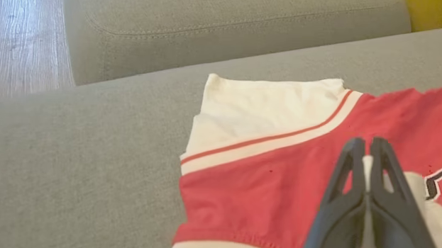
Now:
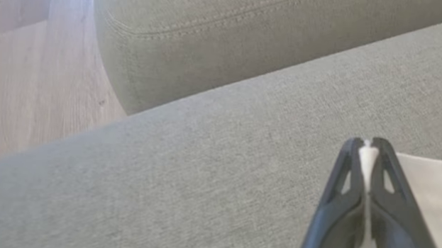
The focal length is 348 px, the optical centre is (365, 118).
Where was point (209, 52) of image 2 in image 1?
[172, 52]
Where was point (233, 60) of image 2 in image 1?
[189, 60]
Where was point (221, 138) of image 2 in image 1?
[197, 79]
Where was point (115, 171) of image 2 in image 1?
[128, 91]
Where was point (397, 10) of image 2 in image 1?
[308, 40]
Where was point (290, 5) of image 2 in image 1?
[234, 27]
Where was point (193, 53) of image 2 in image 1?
[160, 51]
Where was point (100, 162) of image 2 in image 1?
[115, 88]
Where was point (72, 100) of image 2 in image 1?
out of view
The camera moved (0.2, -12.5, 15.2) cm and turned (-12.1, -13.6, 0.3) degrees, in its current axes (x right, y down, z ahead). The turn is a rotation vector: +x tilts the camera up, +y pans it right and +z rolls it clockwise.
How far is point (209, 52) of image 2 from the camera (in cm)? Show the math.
Same point in image 1: (172, 52)
Lens distortion: small
With the camera's turn undone = (172, 52) rotated by (12.1, 13.6, -0.3) degrees = (261, -17)
Parallax in y = -17 - 52 = -69 px
Pixels from centre = -17 - 118 = -135 px
Depth = (focal length · move down - pixels from centre · move ahead) / parallax = (348 · (-12.5) - (-135) · 15.2) / (-69) = (-4350 - (-2052)) / (-69) = -2298 / (-69) = 33.3 cm
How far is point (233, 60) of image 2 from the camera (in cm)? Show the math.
Same point in image 1: (189, 60)
Lens distortion: small
With the camera's turn undone = (189, 60) rotated by (12.1, 13.6, -0.3) degrees = (276, -10)
Parallax in y = -10 - 60 = -70 px
Pixels from centre = -10 - 118 = -128 px
Depth = (focal length · move down - pixels from centre · move ahead) / parallax = (348 · (-12.5) - (-128) · 15.2) / (-70) = (-4350 - (-1945.6)) / (-70) = -2404.4 / (-70) = 34.3 cm
